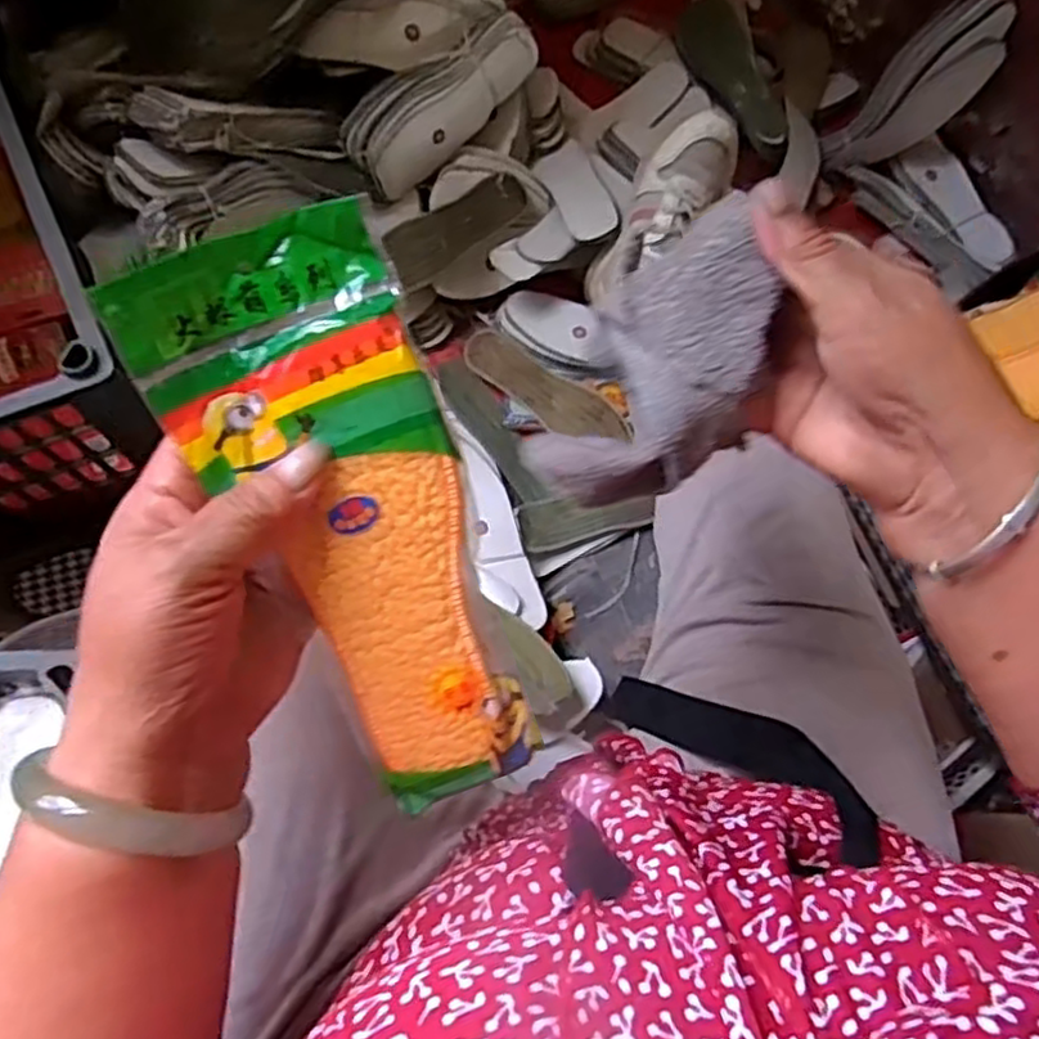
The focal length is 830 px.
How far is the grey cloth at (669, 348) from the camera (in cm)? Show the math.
Edges: (752, 194), (576, 502)
Physical size ≈ 13.3 cm
Size in the image = √((752 - 576)² + (502 - 194)²) = 355 px
Depth = focal length × physical size / size in the image = 830 × 13.3 / 355 = 31.1 cm
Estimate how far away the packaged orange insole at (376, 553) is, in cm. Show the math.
Edges: (218, 241), (474, 787)
Physical size ≈ 21.2 cm
Size in the image = √((474 - 218)² + (787 - 241)²) = 603 px
Depth = focal length × physical size / size in the image = 830 × 21.2 / 603 = 29.2 cm
